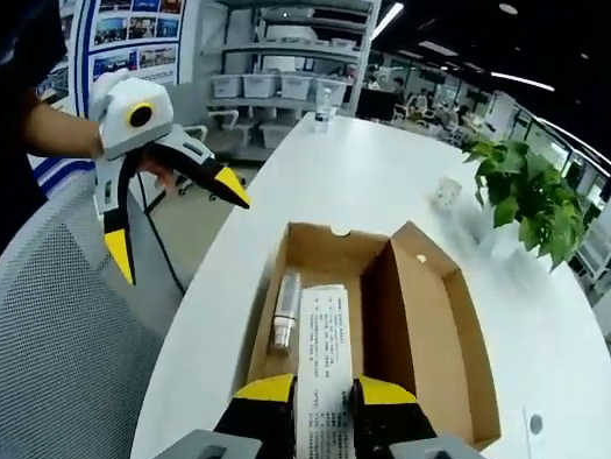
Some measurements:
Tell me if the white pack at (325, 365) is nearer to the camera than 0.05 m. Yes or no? No
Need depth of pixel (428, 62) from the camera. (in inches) About 167.3 in
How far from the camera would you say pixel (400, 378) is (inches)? About 8.1 in
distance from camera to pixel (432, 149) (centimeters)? About 121.1 cm
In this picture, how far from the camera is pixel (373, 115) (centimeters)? About 246.6 cm
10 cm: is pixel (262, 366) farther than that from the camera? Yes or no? Yes
